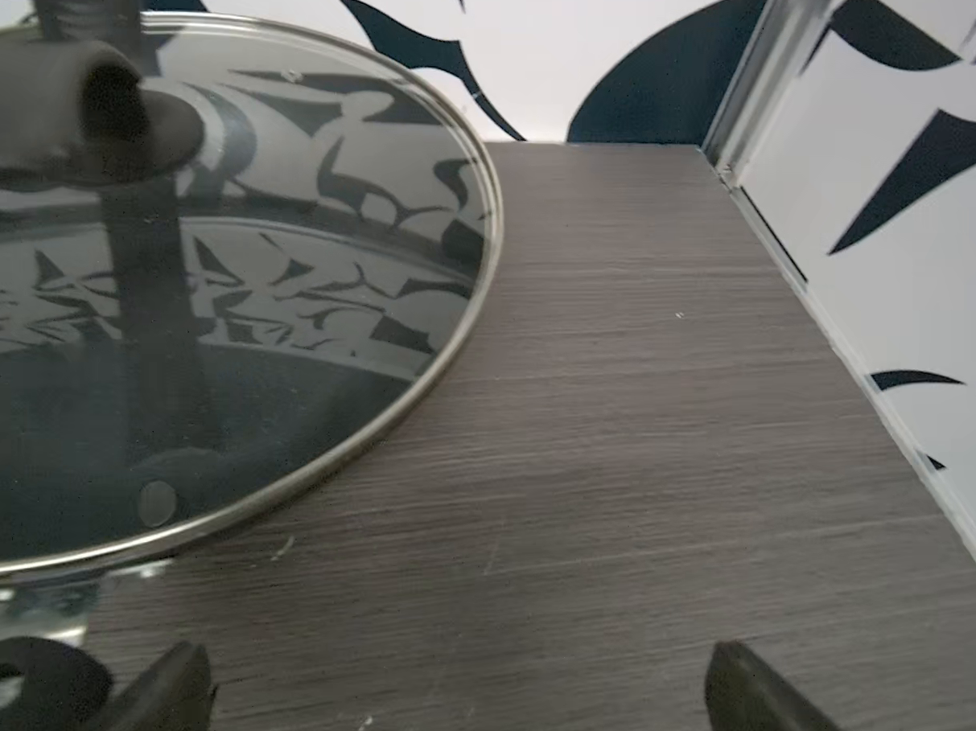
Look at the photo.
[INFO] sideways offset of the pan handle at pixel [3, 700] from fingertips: 4 inches to the left.
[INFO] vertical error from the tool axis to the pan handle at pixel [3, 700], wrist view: 1 inch down.
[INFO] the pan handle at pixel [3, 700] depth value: 5 inches.
